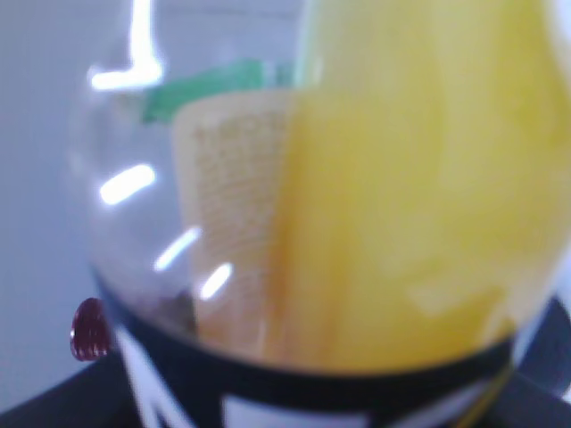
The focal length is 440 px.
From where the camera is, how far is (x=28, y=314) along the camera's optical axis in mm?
284

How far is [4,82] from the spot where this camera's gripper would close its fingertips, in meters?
0.272

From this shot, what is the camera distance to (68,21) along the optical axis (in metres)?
0.286

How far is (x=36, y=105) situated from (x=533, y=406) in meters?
0.312

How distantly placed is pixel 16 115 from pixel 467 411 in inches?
12.25

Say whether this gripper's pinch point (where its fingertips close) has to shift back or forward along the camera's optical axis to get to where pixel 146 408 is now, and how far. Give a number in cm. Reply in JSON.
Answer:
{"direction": "back", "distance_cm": 4.7}

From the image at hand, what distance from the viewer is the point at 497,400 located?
68mm

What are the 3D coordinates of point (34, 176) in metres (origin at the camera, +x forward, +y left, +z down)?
(0.285, 0.164, -0.016)

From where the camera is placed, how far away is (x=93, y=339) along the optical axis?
19.8 cm

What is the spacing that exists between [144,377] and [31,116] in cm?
26.8

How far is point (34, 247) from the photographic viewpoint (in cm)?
28.4

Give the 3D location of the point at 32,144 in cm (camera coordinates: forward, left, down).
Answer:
(28.6, 16.5, -3.7)

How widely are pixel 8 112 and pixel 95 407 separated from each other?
0.282m

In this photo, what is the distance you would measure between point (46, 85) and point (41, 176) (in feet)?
0.196

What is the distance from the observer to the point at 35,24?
28.6cm

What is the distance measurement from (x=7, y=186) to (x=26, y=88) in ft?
0.212

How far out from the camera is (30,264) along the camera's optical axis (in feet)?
0.932

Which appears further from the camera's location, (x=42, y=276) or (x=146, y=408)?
(x=42, y=276)

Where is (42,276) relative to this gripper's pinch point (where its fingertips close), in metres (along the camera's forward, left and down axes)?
(0.164, 0.160, 0.016)

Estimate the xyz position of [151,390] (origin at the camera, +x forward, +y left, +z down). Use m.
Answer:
(0.075, 0.023, 0.032)

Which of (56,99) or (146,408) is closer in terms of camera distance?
(146,408)

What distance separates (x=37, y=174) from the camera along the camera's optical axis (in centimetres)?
28.6

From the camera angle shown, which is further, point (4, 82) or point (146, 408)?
point (4, 82)

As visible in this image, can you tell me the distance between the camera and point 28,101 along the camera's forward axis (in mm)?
286
